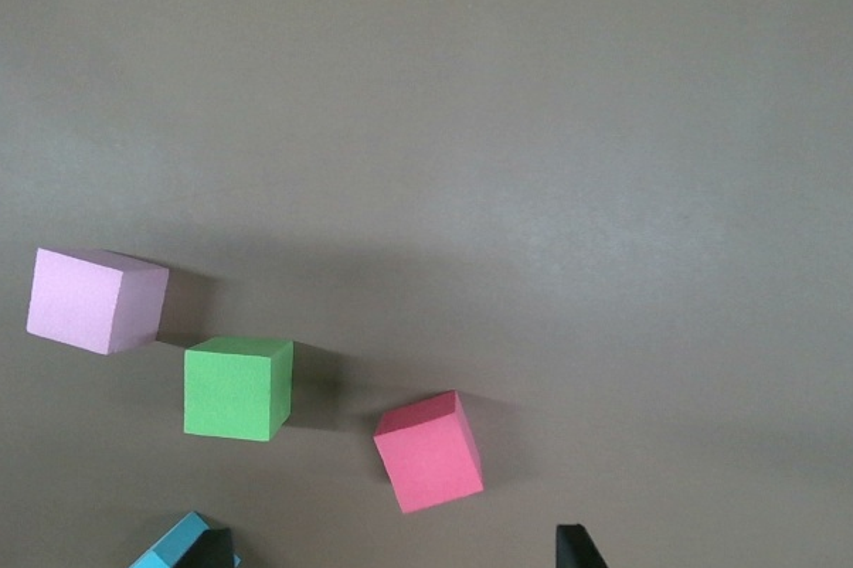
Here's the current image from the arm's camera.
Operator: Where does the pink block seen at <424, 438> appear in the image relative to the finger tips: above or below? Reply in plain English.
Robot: The pink block seen at <424, 438> appears above the finger tips in the image.
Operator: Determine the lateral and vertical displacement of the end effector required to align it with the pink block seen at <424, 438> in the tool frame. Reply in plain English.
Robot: Move the gripper 0.7 cm to the right and 3.4 cm down.
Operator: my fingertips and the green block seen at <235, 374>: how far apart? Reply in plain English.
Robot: 24.5 cm in a straight line.
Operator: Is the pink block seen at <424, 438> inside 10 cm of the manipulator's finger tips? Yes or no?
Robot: no
